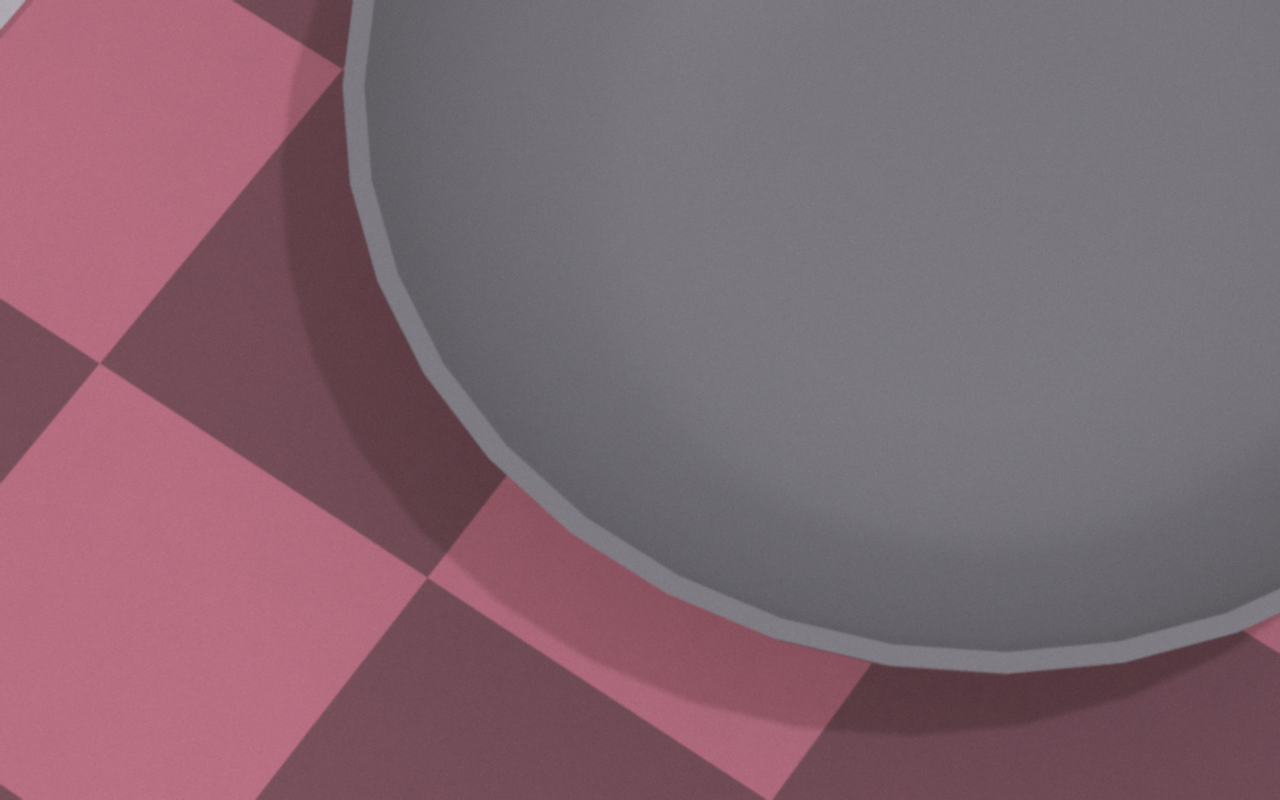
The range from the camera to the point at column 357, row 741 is 648mm.
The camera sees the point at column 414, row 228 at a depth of 646mm.
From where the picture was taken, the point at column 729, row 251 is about 674mm away.
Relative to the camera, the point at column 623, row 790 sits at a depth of 644mm.
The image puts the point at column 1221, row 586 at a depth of 629mm.
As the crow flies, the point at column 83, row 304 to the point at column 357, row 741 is 81mm.
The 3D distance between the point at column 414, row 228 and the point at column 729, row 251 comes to 53mm.
